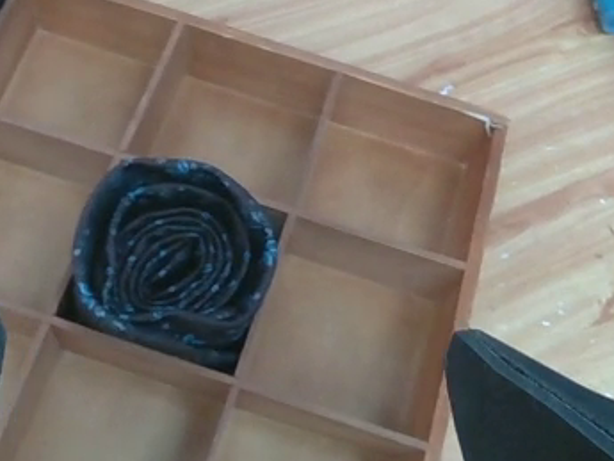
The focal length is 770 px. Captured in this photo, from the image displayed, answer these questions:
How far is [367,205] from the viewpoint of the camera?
41.4 cm

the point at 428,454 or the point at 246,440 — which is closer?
the point at 428,454

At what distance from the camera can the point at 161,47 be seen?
1.334ft

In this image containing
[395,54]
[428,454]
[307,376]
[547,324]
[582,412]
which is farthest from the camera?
[395,54]

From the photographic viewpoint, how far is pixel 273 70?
1.314ft

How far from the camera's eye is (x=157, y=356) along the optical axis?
31.6cm

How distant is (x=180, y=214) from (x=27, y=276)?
0.086m

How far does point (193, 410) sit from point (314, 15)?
0.799ft

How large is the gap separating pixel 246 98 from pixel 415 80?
100mm

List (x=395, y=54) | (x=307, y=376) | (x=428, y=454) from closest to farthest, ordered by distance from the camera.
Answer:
(x=428, y=454)
(x=307, y=376)
(x=395, y=54)

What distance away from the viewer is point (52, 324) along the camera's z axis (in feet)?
1.028

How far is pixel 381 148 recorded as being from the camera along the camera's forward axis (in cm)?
42.8

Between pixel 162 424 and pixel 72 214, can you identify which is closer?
pixel 162 424

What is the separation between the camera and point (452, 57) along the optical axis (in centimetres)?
46.4

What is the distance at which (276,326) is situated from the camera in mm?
378

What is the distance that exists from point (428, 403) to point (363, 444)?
1.33 inches

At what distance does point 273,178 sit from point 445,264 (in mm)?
106

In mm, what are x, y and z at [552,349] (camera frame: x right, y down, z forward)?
(123, 61, 404)

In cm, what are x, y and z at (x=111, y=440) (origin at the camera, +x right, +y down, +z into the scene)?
(-9.0, 9.6, 34.2)

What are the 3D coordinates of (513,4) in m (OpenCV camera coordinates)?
(0.124, -0.138, 0.487)

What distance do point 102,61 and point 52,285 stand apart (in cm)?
13.3

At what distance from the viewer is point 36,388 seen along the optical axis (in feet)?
1.083

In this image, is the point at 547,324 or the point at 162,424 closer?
the point at 162,424
